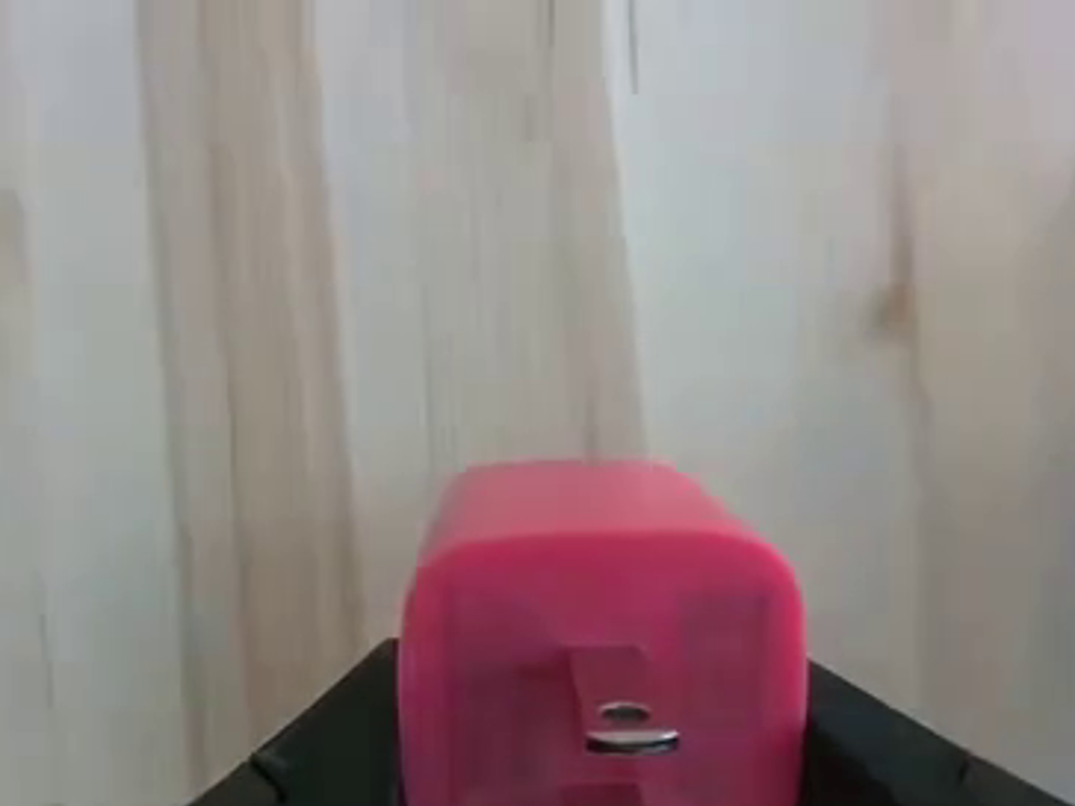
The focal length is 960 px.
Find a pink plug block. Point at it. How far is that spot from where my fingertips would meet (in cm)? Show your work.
Where the fingertips would meet: pixel (600, 684), depth: about 10.9 cm
Pink plug block: pixel (606, 624), depth: about 8.1 cm
Forward = object depth - fingertip depth = 8.1 - 10.9 = -2.8 cm
Right of the fingertips: about -0.2 cm
Down from the fingertips: about -1.0 cm
Total distance = sqrt(forward^2 + right^2 + down^2) = sqrt((-2.8)^2 + (-0.2)^2 + (-1.0)^2) = 3.0 cm
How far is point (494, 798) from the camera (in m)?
0.082
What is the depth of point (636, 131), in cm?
15.0
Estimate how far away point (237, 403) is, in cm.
14.3
